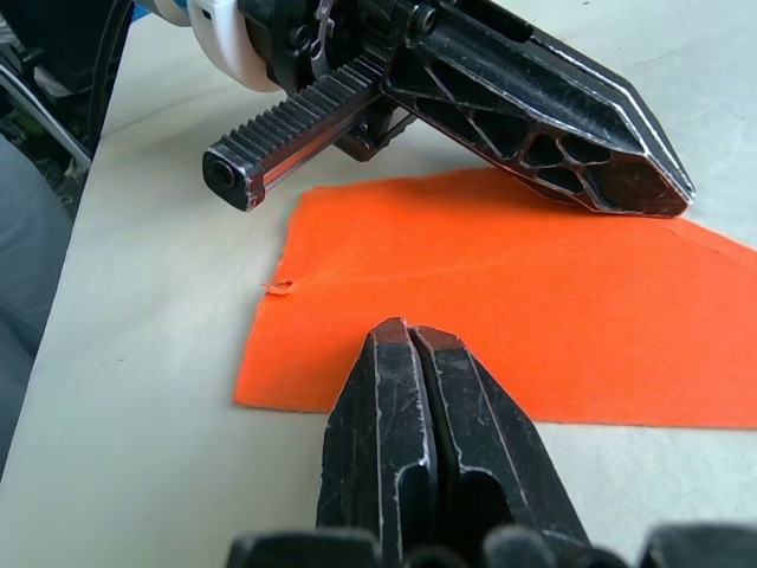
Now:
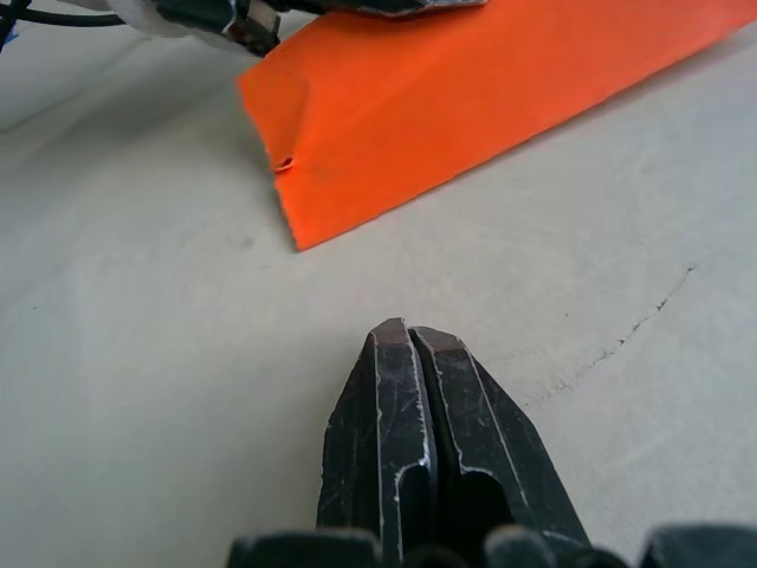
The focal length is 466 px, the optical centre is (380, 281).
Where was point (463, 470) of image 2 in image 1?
on the gripper
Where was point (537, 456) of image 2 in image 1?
on the gripper
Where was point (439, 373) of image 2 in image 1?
on the gripper
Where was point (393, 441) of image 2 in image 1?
on the gripper
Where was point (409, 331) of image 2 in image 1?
on the gripper
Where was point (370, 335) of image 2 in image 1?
on the gripper
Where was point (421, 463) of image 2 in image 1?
on the gripper
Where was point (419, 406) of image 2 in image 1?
on the gripper
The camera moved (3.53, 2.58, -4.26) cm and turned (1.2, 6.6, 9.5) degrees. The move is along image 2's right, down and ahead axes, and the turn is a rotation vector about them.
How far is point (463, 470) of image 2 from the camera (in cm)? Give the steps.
In image 1: it moves with the camera, so can't triangulate
Estimated depth ≈ 5.8 cm
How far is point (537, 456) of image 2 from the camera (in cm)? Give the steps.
In image 1: it moves with the camera, so can't triangulate
Estimated depth ≈ 6.2 cm
